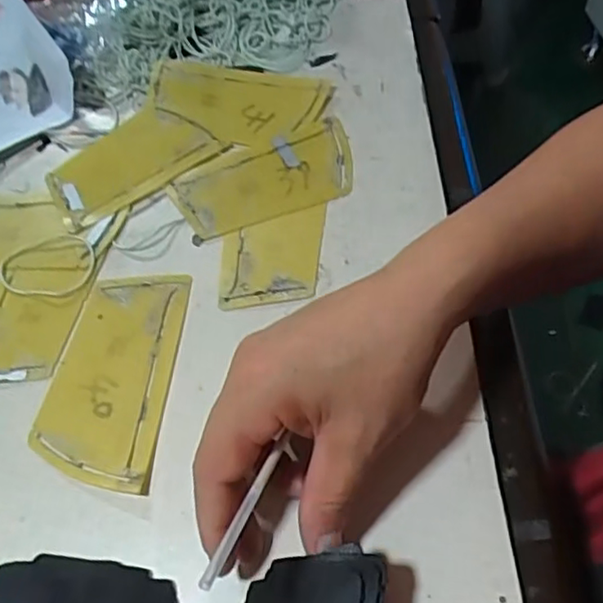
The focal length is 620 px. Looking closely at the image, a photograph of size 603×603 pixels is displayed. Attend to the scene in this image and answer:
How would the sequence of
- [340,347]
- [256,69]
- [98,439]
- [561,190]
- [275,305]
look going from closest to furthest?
[340,347] → [561,190] → [98,439] → [275,305] → [256,69]

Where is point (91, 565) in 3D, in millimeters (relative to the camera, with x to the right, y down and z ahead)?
(-94, 118, 279)

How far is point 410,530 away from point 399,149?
0.23 m

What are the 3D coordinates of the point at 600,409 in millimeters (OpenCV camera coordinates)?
(525, 190, 1074)

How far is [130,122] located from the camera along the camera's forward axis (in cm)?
42.4

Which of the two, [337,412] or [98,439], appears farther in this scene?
[98,439]

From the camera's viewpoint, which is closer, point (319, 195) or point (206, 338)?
point (206, 338)

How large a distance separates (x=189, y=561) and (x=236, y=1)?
1.316 feet

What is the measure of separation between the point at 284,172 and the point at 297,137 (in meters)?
0.03

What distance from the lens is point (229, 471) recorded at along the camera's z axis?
244 millimetres

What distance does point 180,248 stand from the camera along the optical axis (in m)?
0.37

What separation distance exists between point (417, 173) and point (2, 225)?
26.2 centimetres

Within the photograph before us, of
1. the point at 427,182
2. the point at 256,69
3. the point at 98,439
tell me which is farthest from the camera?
the point at 256,69

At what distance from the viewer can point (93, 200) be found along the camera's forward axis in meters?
0.39

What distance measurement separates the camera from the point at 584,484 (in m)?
0.36

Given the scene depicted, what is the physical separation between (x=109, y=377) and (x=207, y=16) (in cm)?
29.7

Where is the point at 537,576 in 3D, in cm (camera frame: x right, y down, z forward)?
(10.4, 12.1, 27.1)

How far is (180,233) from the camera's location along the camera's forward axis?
377 mm

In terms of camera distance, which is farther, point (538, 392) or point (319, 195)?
point (538, 392)

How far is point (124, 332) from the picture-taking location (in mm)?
343

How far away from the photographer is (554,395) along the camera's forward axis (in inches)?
43.09

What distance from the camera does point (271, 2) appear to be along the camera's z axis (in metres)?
0.47

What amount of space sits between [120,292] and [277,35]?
238 millimetres
